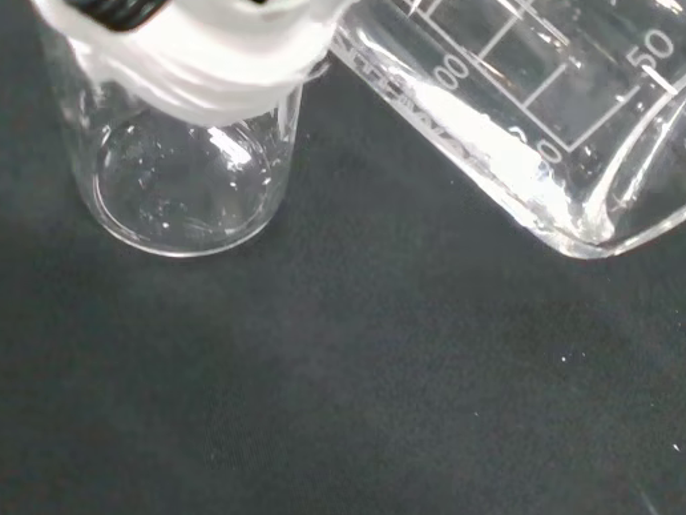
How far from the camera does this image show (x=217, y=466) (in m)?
0.22

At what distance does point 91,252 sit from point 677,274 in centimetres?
19.1

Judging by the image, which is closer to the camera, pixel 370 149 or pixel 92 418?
pixel 92 418

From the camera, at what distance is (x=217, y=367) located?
23.2 centimetres

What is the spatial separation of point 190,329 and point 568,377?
11.6 centimetres

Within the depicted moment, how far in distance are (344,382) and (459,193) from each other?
0.08 metres

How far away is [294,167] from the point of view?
0.27 metres

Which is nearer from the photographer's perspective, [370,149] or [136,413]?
[136,413]

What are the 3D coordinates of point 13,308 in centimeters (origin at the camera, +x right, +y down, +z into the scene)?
(-9.1, 1.4, 23.2)

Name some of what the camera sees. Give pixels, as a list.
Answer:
- handheld beaker (547, 107)
- table beaker (189, 173)

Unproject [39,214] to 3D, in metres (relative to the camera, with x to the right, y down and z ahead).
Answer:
(-0.090, -0.013, 0.247)

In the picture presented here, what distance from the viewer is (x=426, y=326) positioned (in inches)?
9.84

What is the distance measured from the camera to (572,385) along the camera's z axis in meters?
0.25

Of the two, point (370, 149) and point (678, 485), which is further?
point (370, 149)

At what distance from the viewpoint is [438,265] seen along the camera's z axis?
262 mm

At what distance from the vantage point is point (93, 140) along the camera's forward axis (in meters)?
0.21

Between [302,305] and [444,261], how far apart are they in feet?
0.16

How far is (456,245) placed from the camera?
0.874 feet
